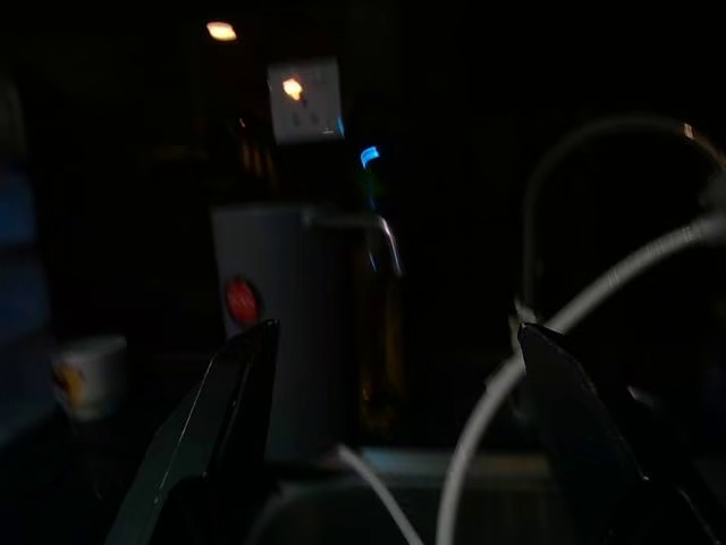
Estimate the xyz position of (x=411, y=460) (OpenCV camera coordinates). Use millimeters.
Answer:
(47, 193, 458)

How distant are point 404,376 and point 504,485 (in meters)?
0.144

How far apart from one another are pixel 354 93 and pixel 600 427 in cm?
49.7

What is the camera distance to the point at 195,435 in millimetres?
70

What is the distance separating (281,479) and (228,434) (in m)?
0.422

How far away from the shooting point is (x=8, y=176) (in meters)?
0.510

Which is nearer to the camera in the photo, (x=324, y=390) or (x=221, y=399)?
(x=221, y=399)

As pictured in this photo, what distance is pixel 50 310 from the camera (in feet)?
1.832

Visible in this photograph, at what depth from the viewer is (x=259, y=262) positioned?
40.5 cm

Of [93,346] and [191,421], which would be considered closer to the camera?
[191,421]

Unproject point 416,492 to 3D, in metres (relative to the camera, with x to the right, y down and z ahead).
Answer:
(0.050, 0.216, 0.439)

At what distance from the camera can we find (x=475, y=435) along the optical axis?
1.141 feet

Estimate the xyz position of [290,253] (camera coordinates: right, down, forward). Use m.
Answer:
(-0.064, -0.011, 0.404)

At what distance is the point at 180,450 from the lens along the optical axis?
69 millimetres

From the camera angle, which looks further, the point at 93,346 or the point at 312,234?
the point at 93,346

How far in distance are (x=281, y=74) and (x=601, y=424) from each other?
52.7cm

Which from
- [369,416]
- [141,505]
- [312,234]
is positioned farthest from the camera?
[369,416]

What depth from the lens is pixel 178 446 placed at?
0.069m

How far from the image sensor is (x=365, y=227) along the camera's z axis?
0.352 metres

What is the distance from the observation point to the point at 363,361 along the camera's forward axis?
1.577ft

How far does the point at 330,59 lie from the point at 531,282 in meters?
0.325

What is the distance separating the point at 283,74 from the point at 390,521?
482 mm

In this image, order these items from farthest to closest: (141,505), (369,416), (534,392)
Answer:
1. (369,416)
2. (534,392)
3. (141,505)
